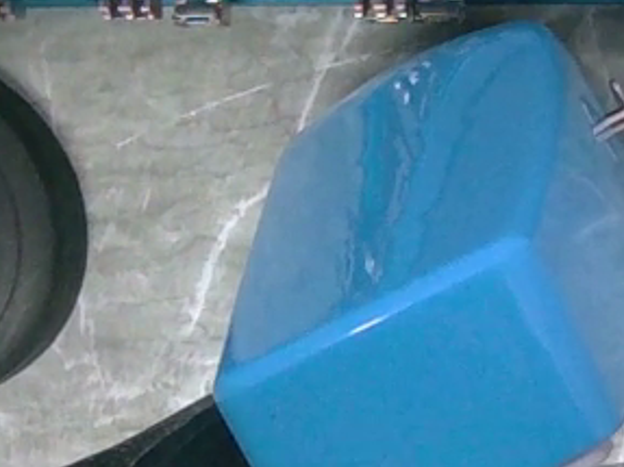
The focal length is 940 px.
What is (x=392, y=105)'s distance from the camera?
144mm

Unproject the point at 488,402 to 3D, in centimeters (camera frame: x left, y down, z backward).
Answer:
(-1.8, 1.7, -9.5)

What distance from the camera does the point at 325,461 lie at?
0.333 ft

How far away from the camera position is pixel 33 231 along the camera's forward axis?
30.6 centimetres

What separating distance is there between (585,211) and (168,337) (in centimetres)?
21.8

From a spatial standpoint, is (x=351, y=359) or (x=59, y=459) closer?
(x=351, y=359)

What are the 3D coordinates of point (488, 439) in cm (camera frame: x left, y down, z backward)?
(-1.8, 2.1, -9.6)

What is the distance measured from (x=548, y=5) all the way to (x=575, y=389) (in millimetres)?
207

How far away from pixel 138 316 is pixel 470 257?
0.772ft

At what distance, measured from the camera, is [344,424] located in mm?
100

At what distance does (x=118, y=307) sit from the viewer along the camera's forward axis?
0.32 meters

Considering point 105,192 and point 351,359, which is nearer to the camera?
point 351,359

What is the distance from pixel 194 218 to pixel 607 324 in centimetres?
21.5

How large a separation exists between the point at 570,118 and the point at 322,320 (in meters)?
0.05

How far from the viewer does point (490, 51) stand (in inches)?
5.66

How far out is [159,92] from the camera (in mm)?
309

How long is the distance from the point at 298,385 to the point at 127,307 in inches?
8.85

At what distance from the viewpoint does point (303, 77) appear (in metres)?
0.30

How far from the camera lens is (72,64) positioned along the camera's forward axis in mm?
314

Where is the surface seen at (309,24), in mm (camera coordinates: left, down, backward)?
(-1, -63, -295)
